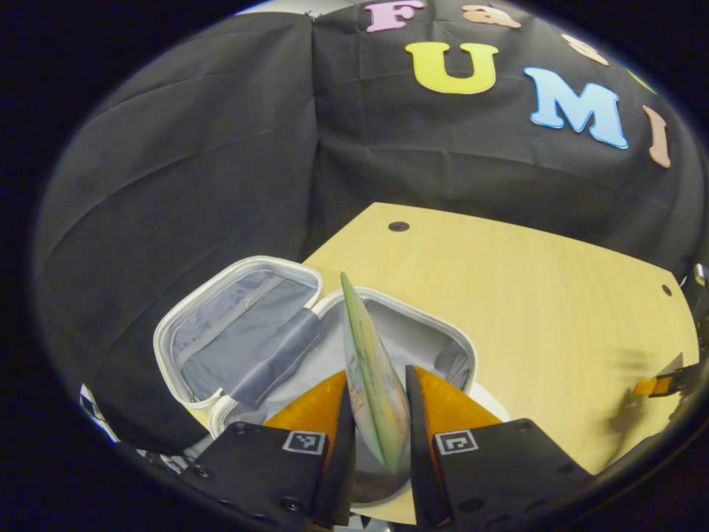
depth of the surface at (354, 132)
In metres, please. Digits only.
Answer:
0.949
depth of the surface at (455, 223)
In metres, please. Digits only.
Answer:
0.667
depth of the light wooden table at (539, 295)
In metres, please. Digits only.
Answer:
0.372
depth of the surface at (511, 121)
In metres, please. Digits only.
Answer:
0.569
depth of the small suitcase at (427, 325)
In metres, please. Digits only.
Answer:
0.285
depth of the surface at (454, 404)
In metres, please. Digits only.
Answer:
0.083
